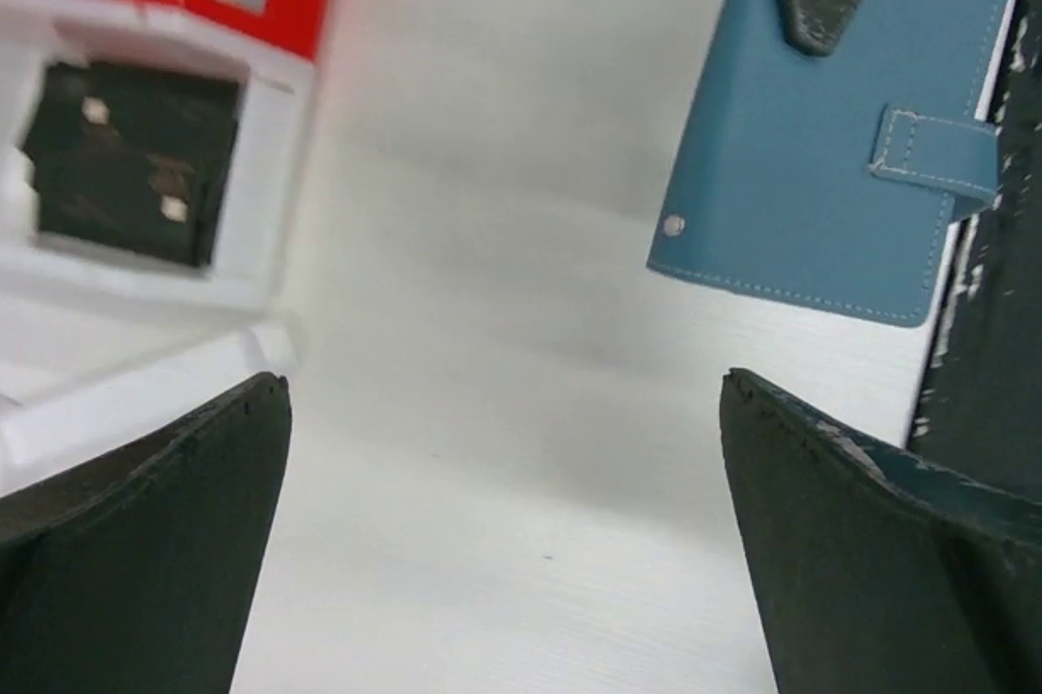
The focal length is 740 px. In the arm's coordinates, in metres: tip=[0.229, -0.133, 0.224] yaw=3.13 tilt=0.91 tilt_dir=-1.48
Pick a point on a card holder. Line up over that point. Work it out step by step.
Card holder: pixel (837, 156)
Spot straight below the gripper: (564, 338)
Error right in the picture ≈ 0.088 m
Error up in the picture ≈ 0.059 m
Picture right, in the arm's axes = (cos(yaw), sin(yaw)) = (cos(3.13), sin(3.13)) = (-1.000, 0.012)
Picture up, in the arm's axes = (-sin(yaw), cos(yaw)) = (-0.012, -1.000)
Move = error right × picture right + error up × picture up = 0.088 × (-1.000, 0.012) + 0.059 × (-0.012, -1.000) = (-0.089, -0.058) m
New position = tip + move = (0.229, -0.133) + (-0.089, -0.058) = (0.140, -0.191) m
Distance to move = √((-0.089)² + (-0.058)²) = 0.106 m
Lined up before moving (within 0.02 m)? 0.106 ≥ 0.02, so no
